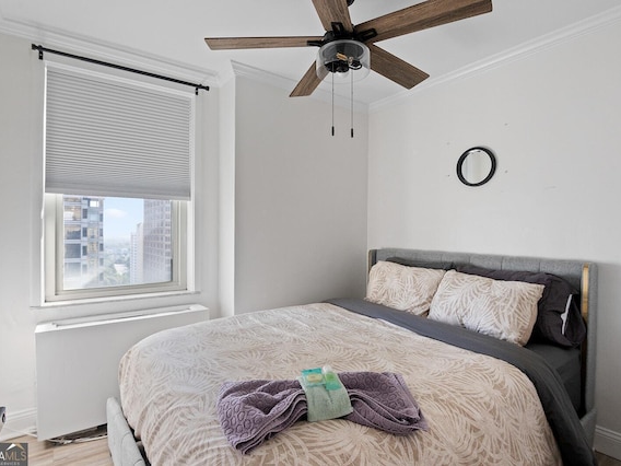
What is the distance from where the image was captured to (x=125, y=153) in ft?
8.63

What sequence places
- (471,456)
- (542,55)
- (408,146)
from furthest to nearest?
(408,146)
(542,55)
(471,456)

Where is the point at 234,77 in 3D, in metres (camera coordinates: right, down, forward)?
(-0.61, -1.26, 2.80)

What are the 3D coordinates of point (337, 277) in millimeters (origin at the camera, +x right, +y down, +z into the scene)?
(263, 436, 3414)

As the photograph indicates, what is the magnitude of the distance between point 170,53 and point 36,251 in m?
1.67

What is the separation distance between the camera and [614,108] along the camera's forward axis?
6.79 ft

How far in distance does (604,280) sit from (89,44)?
3.67 m

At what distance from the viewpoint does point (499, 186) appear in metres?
2.59

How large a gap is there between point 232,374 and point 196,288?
5.38 ft

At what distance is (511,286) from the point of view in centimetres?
205

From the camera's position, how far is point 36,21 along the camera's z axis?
7.10 feet

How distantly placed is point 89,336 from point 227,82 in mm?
2186

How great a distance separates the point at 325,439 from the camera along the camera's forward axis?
3.42 ft

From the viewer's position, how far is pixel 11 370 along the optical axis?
2.21 m

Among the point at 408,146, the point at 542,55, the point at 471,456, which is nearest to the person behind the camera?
the point at 471,456

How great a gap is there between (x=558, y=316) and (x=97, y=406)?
2.91 meters

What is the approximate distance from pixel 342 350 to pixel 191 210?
187 cm

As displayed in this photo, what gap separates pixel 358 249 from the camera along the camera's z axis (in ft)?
11.7

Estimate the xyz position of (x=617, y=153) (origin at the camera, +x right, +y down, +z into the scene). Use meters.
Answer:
(1.81, -0.47, 2.06)

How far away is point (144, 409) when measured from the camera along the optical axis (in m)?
1.39

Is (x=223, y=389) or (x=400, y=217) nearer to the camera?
(x=223, y=389)

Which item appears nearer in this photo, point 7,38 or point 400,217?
point 7,38
